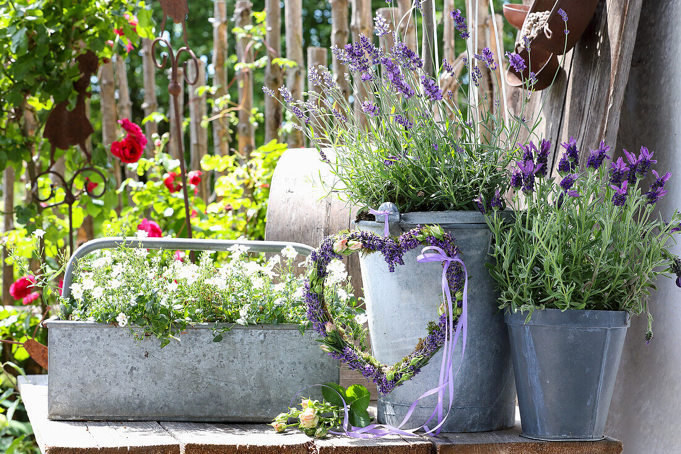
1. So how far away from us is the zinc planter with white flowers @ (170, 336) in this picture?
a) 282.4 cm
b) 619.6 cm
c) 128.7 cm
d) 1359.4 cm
c
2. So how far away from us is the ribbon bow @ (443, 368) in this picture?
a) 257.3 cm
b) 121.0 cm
b
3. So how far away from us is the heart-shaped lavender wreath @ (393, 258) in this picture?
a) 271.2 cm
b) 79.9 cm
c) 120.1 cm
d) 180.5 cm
c
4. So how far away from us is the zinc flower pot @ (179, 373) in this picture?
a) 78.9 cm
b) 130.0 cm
b
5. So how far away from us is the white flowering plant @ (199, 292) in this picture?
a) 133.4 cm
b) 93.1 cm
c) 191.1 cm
a
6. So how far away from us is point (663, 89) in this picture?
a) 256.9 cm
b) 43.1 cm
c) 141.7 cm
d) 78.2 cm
c
